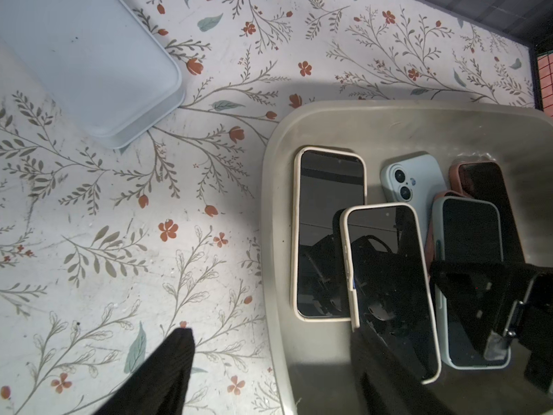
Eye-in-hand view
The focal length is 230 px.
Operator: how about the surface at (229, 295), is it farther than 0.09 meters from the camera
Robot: Yes.
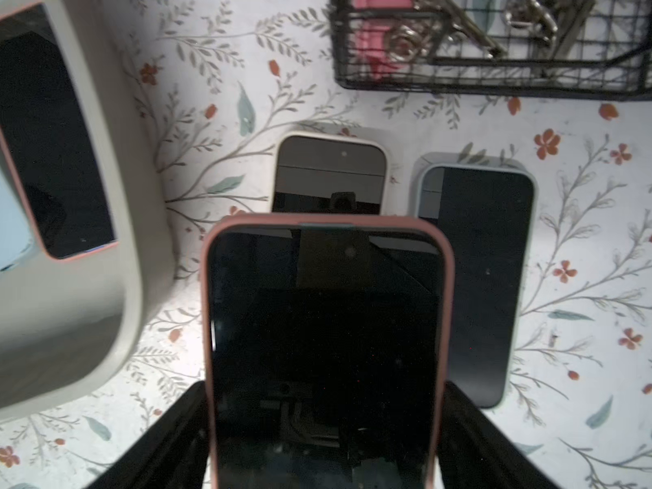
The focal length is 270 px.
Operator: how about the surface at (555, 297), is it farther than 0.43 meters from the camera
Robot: No.
